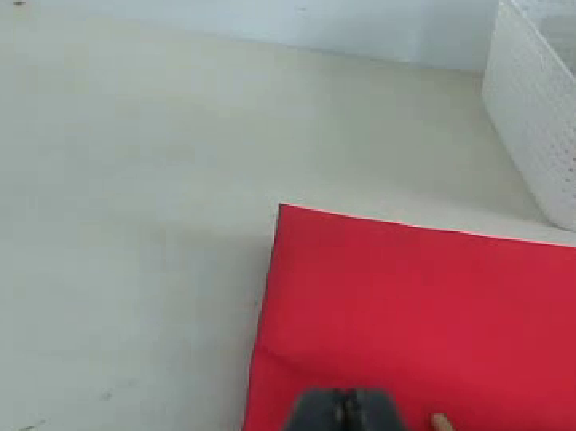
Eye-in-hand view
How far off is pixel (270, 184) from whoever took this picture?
49.0 cm.
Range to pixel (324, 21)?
65.7 cm.
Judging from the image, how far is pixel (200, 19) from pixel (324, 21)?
10.4 cm.
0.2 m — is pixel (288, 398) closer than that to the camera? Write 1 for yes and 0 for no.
0
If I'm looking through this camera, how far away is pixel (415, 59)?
66.8 cm.
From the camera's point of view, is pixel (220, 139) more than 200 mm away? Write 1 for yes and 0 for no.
1
